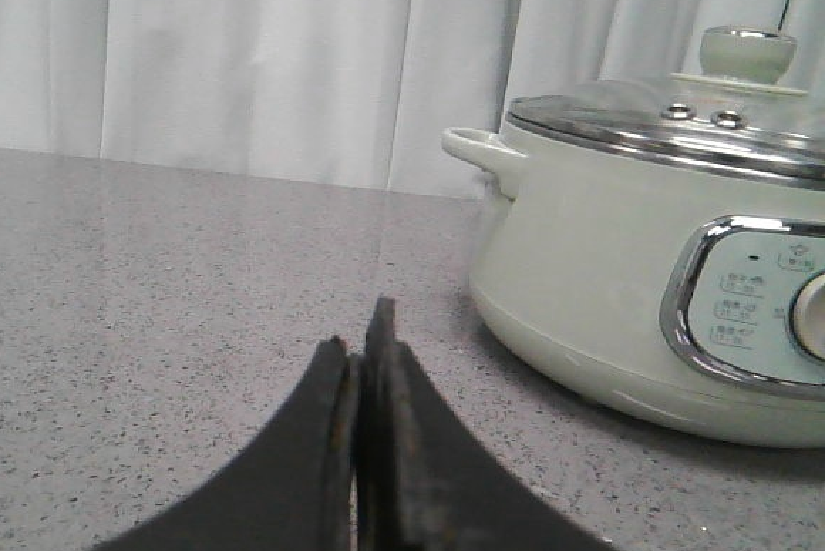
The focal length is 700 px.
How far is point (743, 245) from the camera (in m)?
0.287
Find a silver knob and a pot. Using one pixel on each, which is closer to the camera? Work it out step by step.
Silver knob: pixel (744, 53), depth ≈ 36.7 cm
Pot: pixel (649, 264), depth ≈ 30.8 cm
Depths: 30.8 < 36.7
Closer: pot
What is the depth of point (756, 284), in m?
0.287
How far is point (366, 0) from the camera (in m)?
0.731
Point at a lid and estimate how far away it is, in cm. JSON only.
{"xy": [728, 121], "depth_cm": 31.3}
